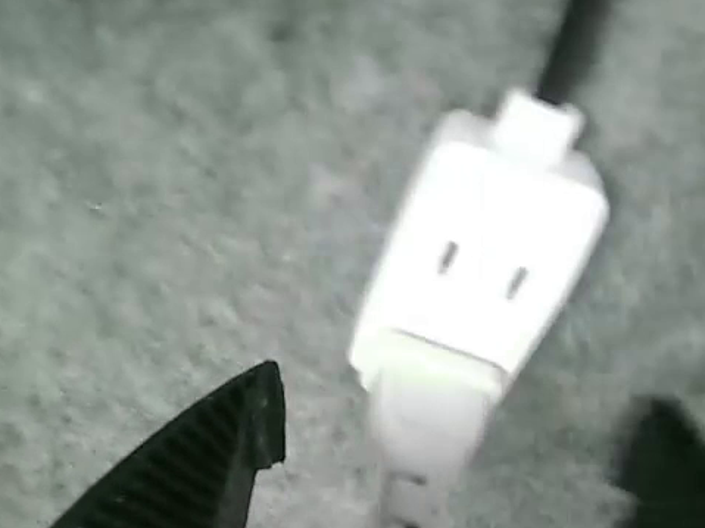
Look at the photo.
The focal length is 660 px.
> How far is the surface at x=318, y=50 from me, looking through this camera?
0.115 m
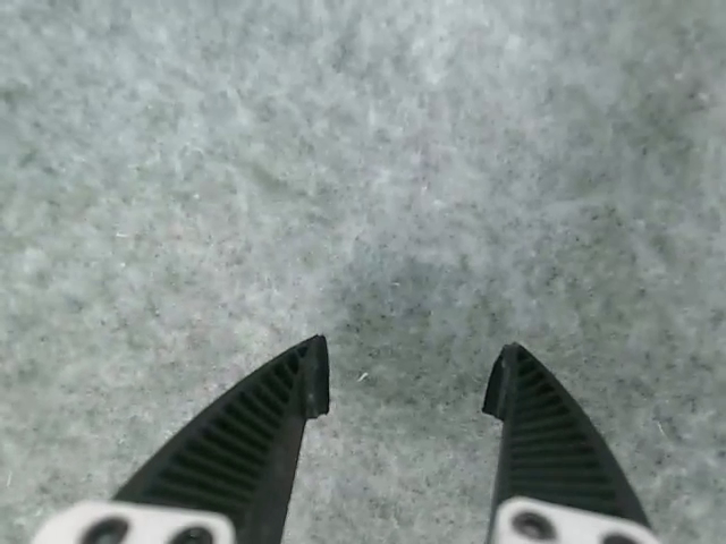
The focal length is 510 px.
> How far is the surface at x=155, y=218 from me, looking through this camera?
0.129 m
